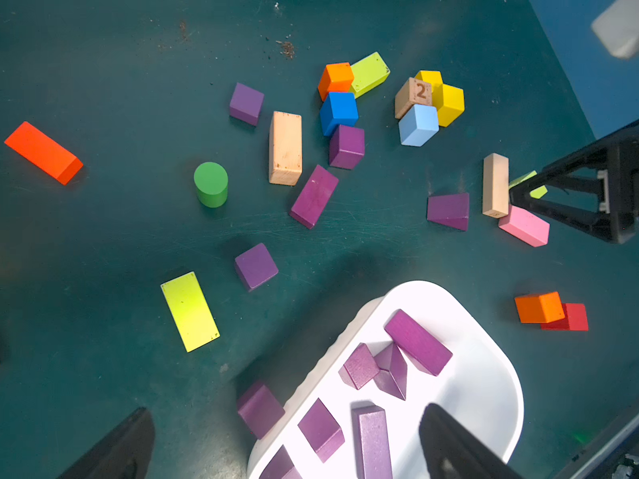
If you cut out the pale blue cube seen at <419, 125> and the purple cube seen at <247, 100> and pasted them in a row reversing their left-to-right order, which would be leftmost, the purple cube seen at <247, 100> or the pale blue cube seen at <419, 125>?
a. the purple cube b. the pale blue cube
b
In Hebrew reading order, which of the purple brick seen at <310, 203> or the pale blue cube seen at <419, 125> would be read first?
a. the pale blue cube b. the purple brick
a
